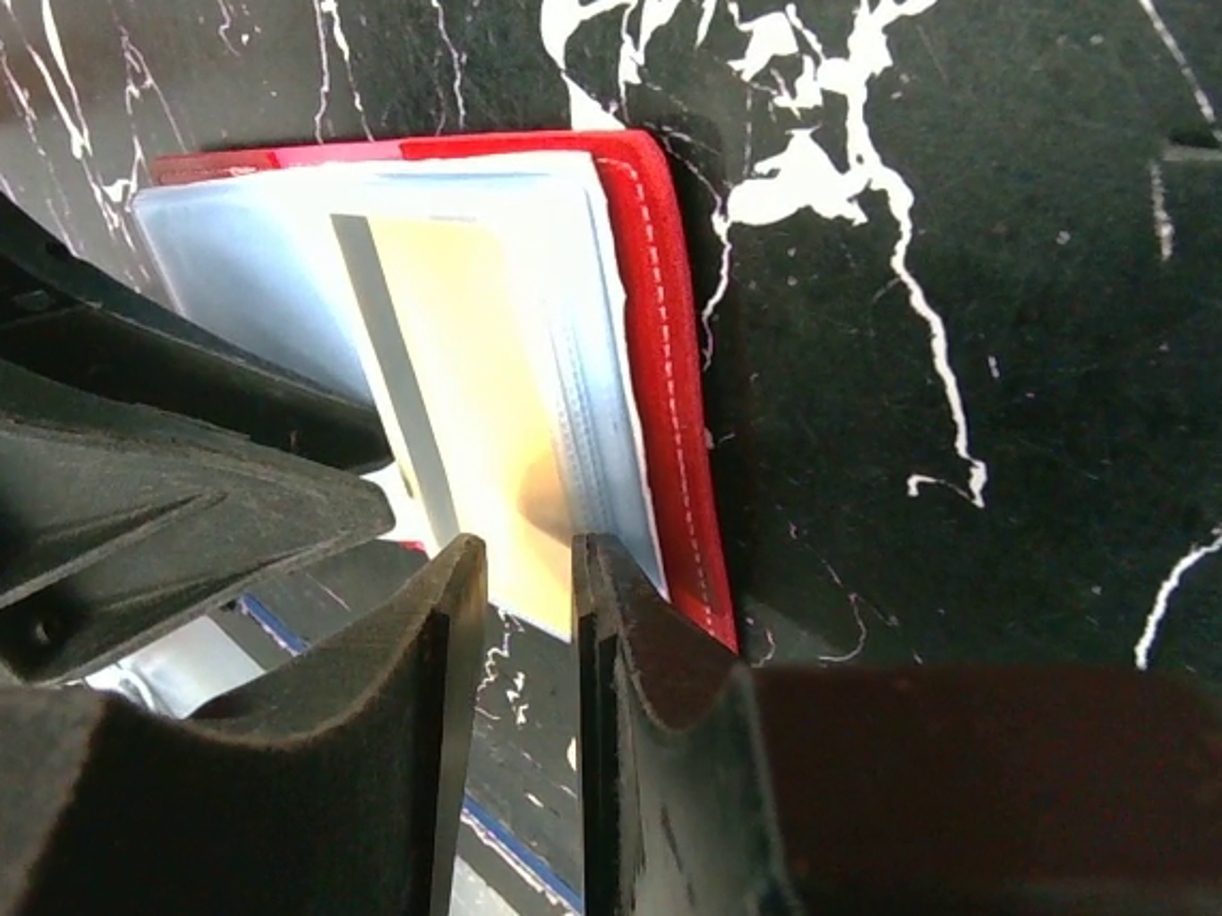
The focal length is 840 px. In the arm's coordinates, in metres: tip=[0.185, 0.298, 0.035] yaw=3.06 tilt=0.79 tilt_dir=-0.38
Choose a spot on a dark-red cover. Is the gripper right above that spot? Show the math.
Dark-red cover: pixel (645, 215)
Where the gripper would land: (565, 520)
Gap right in the picture: about 0.011 m
Gap up in the picture: about 0.061 m
Picture right, in the arm's axes = (cos(yaw), sin(yaw)) = (cos(3.06), sin(3.06)) = (-0.997, 0.082)
Picture up, in the arm's axes = (-sin(yaw), cos(yaw)) = (-0.082, -0.997)
Move = gap right * picture right + gap up * picture up = 0.011 * (-0.997, 0.082) + 0.061 * (-0.082, -0.997) = (-0.016, -0.060) m
New position = tip + move = (0.185, 0.298) + (-0.016, -0.060) = (0.169, 0.238) m
Length of the move = sqrt((-0.016)^2 + (-0.060)^2) = 0.062 m
Lined up (within 0.02 m)? 0.062 >= 0.02, so no
